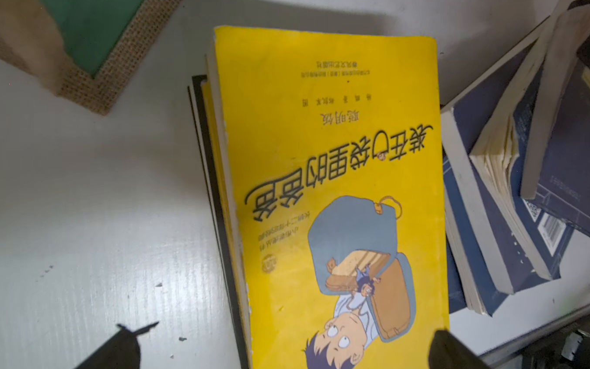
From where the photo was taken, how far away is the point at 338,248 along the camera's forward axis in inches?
6.74

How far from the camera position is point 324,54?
0.15m

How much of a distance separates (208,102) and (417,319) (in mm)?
188

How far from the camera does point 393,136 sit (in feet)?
0.58

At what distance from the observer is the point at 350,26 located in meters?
0.21

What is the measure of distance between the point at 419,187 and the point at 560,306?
0.36 m

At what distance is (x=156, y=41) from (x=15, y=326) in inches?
6.03

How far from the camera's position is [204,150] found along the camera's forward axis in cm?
17.2

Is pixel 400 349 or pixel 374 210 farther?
pixel 400 349

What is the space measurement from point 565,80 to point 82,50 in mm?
295

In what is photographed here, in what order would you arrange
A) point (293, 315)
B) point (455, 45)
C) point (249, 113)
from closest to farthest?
point (249, 113)
point (293, 315)
point (455, 45)

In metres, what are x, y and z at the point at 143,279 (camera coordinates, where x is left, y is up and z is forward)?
(0.087, -0.051, 0.165)

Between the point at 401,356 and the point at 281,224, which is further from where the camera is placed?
the point at 401,356

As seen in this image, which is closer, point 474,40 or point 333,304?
point 333,304

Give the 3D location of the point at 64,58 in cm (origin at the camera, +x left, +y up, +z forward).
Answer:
(11.2, 5.7, 13.7)

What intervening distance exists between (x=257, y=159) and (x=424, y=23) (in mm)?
192

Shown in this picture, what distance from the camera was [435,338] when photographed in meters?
0.10

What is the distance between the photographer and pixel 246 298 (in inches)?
5.91

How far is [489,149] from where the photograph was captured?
0.20 meters

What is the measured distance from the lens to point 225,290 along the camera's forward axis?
0.19 m

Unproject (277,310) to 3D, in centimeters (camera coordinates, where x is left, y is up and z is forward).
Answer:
(1.0, -6.3, 15.7)

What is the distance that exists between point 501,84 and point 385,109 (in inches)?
4.30

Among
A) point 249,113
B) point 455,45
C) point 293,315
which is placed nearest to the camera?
point 249,113
